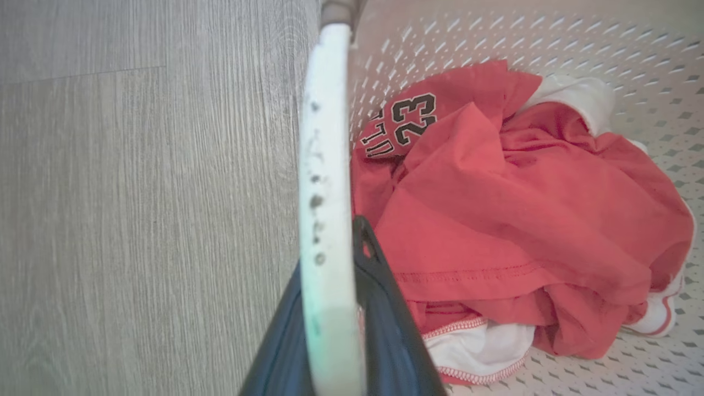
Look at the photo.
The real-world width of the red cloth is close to 23 cm.
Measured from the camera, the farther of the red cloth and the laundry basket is the laundry basket.
